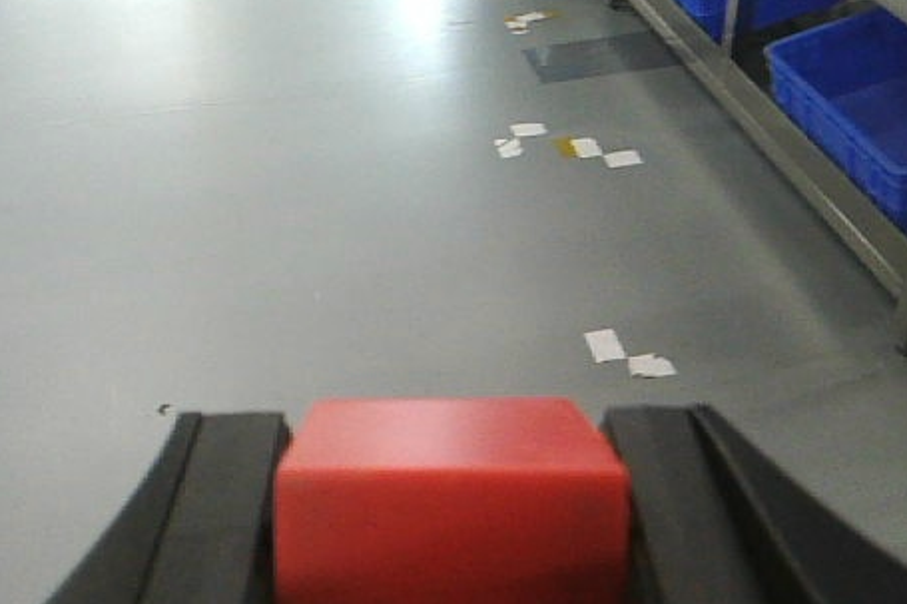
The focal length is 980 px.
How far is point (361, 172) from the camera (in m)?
1.95
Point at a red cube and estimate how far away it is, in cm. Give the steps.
Location: (451, 531)
Opposite edges: (276, 559), (626, 559)
Apparent span = 626 - 276 = 350 px
Real span ≈ 3.3 cm
Depth = focal length × real span / apparent span = 980 × 3.3 / 350 = 9.2 cm
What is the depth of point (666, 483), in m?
0.10
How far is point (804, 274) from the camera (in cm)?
165.5
